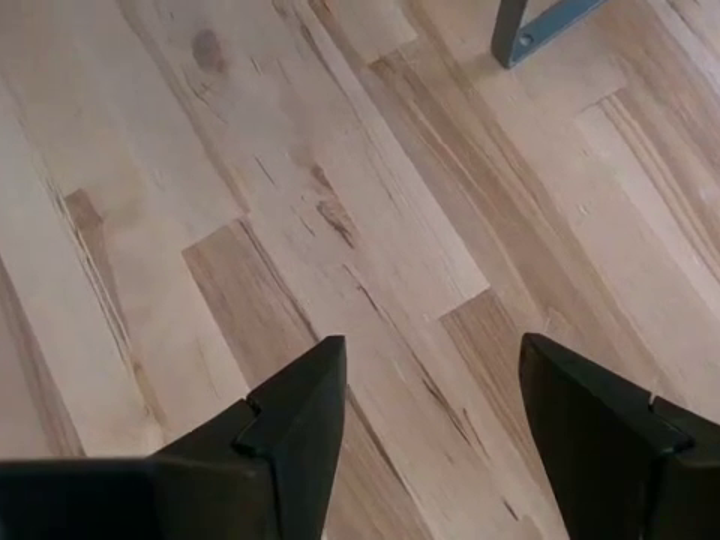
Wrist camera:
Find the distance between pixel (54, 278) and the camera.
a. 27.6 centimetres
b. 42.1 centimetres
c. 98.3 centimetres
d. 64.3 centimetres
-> a.
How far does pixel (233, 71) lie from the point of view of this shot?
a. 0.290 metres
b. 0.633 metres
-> a.
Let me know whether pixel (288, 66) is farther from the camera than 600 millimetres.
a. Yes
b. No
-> b.
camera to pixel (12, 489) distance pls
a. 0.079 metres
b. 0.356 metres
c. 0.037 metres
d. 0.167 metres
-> c.
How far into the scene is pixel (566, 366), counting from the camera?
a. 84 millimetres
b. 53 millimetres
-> a.
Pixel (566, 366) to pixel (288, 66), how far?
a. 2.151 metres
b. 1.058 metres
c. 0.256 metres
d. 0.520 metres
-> c.
